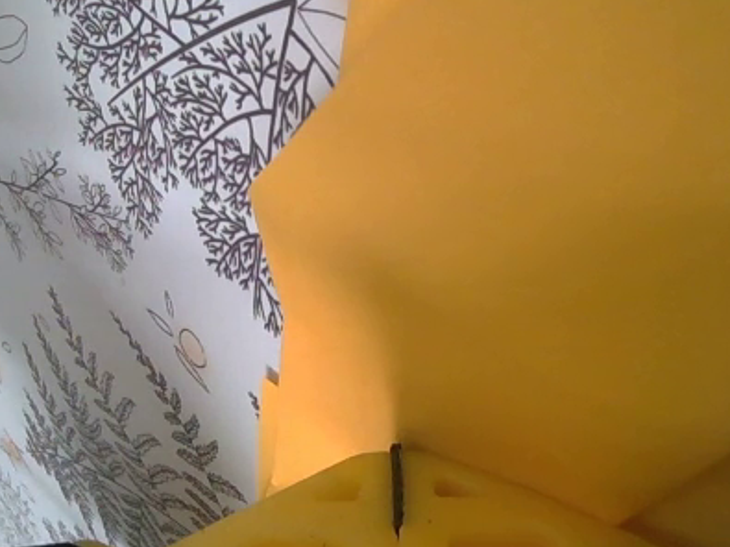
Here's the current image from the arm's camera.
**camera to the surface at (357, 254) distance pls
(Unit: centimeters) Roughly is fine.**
Depth: 8 cm.

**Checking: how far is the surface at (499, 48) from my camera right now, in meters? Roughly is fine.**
It's roughly 0.06 m from the lens.

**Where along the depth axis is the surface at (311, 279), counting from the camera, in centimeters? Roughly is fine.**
Estimated at 9 cm.

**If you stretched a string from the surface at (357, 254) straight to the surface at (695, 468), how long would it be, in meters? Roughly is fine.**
Around 0.04 m, point to point.

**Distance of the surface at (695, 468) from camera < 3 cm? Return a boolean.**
False

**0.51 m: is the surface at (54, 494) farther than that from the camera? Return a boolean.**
False

